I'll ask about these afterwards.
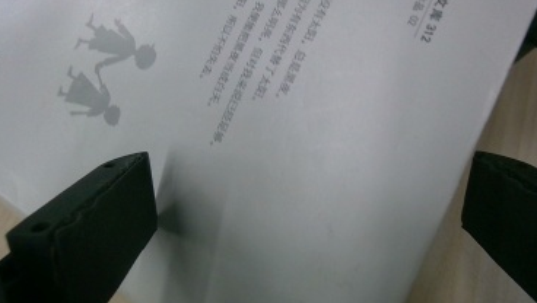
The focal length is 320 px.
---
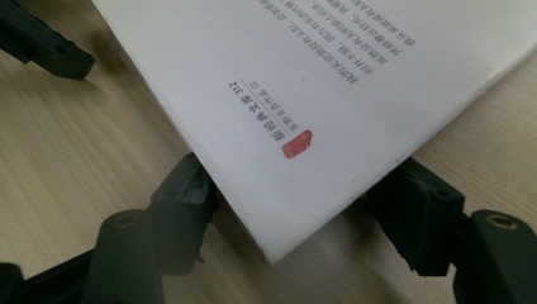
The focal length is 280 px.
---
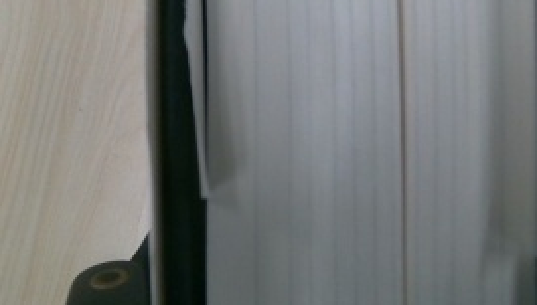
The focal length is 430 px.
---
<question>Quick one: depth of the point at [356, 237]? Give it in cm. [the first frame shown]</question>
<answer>8.0</answer>
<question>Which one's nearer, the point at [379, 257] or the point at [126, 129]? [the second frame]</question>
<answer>point at [379, 257]</answer>
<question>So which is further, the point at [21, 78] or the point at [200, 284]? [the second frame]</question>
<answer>point at [21, 78]</answer>
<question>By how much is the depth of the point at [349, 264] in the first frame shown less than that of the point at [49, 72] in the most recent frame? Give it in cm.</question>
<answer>17.9</answer>
